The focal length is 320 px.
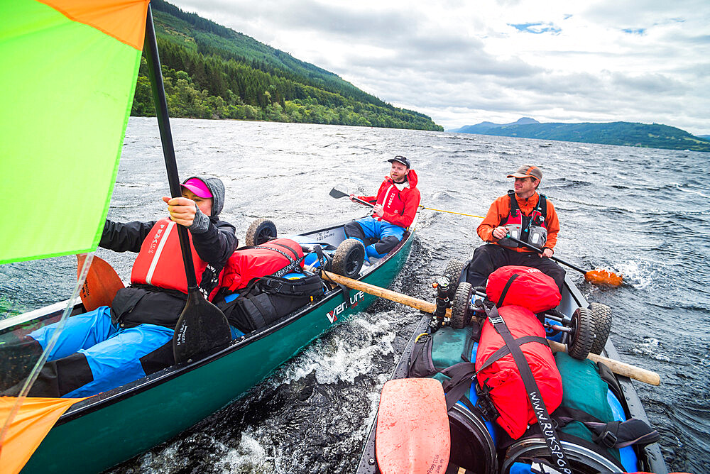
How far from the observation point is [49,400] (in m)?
2.04

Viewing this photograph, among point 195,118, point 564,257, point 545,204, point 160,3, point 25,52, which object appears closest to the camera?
point 25,52

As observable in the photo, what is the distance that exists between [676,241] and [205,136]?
32.2m

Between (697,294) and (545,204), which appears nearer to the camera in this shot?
(545,204)

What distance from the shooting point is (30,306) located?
2527mm

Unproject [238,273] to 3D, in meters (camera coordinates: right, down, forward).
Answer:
(-1.27, 0.40, 3.54)

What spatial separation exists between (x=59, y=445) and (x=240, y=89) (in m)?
72.2

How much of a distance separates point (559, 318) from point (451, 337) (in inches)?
43.5

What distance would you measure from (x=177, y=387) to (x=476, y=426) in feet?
8.01

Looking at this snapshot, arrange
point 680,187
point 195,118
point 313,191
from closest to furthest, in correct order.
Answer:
point 313,191 < point 680,187 < point 195,118

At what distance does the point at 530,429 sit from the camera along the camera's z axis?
2.14 m

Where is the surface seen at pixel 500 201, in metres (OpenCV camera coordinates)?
(2.12, -0.51, 4.74)

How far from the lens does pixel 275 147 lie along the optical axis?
90.0ft

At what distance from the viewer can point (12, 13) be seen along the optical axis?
41.2 inches

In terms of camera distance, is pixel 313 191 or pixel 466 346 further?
pixel 313 191

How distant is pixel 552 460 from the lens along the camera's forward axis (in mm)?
1901

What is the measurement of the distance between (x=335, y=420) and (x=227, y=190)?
11.1 m

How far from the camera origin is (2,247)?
102cm

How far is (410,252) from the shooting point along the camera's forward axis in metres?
8.02

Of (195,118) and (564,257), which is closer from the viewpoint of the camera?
(564,257)

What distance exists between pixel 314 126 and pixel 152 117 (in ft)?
106

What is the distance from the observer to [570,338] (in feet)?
9.93

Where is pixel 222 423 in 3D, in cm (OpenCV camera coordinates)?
(-136, 192, 333)
